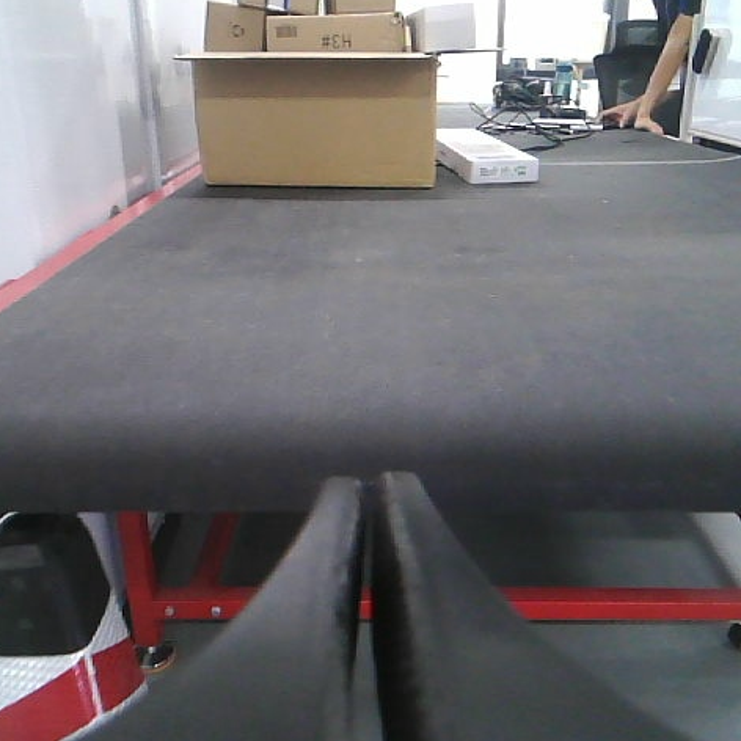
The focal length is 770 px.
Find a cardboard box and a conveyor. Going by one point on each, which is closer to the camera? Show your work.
Cardboard box: at (314, 115), depth ≈ 110.0 cm
Conveyor: at (438, 305), depth ≈ 79.5 cm
Compare the depths: 79.5 < 110.0
Closer to the camera: conveyor
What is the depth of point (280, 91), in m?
1.086
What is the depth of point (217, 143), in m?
1.142
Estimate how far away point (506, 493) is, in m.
0.570
